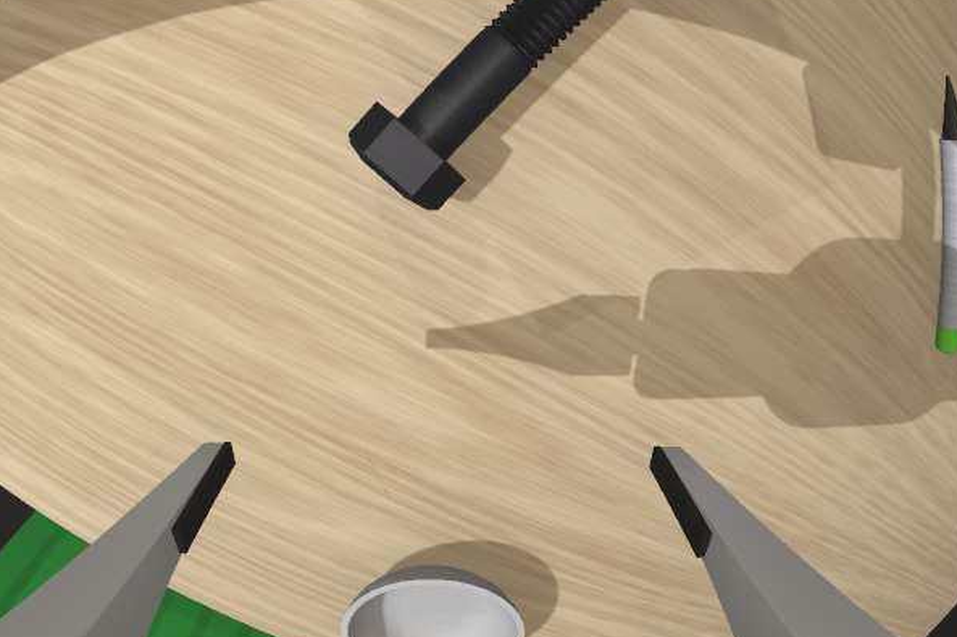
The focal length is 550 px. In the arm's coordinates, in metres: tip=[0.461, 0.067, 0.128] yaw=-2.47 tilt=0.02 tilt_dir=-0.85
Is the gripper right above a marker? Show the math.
Marker: pixel (954, 226)
Going straight down, the gripper lands at: (443, 345)
Error right in the image ~ 0.224 m
Error up in the image ~ 0.062 m
Image right, in the arm's axes = (cos(yaw), sin(yaw)) = (cos(-2.47), sin(-2.47)) = (-0.783, -0.622)
Image up, in the arm's axes = (-sin(yaw), cos(yaw)) = (0.622, -0.783)
Move = error right * image right + error up * image up = 0.224 * (-0.783, -0.622) + 0.062 * (0.622, -0.783) = (-0.137, -0.188) m
Target = tip + move = (0.461, 0.067) + (-0.137, -0.188) = (0.324, -0.121) m
Length of the move = sqrt((-0.137)**2 + (-0.188)**2) = 0.233 m
Lined up (within 0.02 m)? 0.233 >= 0.02, so no
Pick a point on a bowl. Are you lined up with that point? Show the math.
Bowl: pixel (433, 628)
Going straight down, the gripper lands at: (443, 345)
Error right in the image ~ -0.004 m
Error up in the image ~ -0.148 m
Image right, in the arm's axes = (cos(yaw), sin(yaw)) = (cos(-2.47), sin(-2.47)) = (-0.783, -0.622)
Image up, in the arm's axes = (-sin(yaw), cos(yaw)) = (0.622, -0.783)
Move = error right * image right + error up * image up = -0.004 * (-0.783, -0.622) + (-0.148) * (0.622, -0.783) = (-0.089, 0.118) m
Target = tip + move = (0.461, 0.067) + (-0.089, 0.118) = (0.372, 0.185) m
Length of the move = sqrt((-0.089)**2 + 0.118**2) = 0.148 m
Lined up (within 0.02 m)? 0.148 >= 0.02, so no
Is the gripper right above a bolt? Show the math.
Bolt: pixel (484, 76)
Going straight down, the gripper lands at: (443, 345)
Error right in the image ~ 0.010 m
Error up in the image ~ 0.089 m
Image right, in the arm's axes = (cos(yaw), sin(yaw)) = (cos(-2.47), sin(-2.47)) = (-0.783, -0.622)
Image up, in the arm's axes = (-sin(yaw), cos(yaw)) = (0.622, -0.783)
Move = error right * image right + error up * image up = 0.010 * (-0.783, -0.622) + 0.089 * (0.622, -0.783) = (0.048, -0.076) m
Target = tip + move = (0.461, 0.067) + (0.048, -0.076) = (0.509, -0.009) m
Length of the move = sqrt(0.048**2 + (-0.076)**2) = 0.090 m
Lined up (within 0.02 m)? 0.090 >= 0.02, so no
